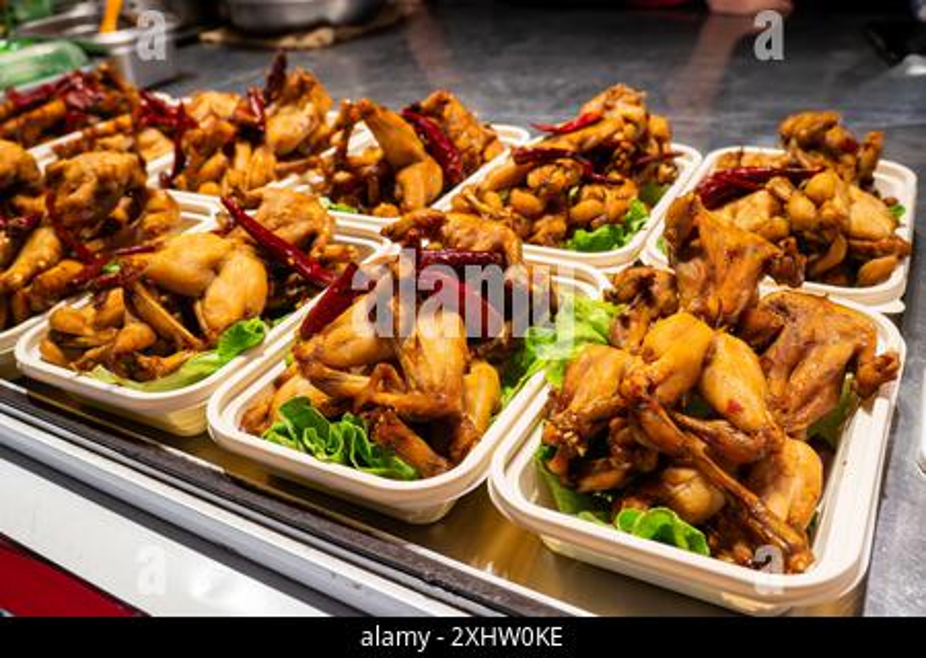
The rectangular takeout container at (x=700, y=570): how wide? Reply in plain English. -> Roughly 130 millimetres.
The dried red chili pepper at (x=743, y=181): how wide? Reply in plain English. -> Roughly 15 millimetres.
The dried red chili pepper at (x=743, y=181) — how long is it? Reply in plain English. -> My estimate is 70 millimetres.
Work out how far the rectangular takeout container at (x=700, y=570) is from the leafy green garnish at (x=196, y=362). Reply in plain English. -> Around 283 millimetres, point to point.
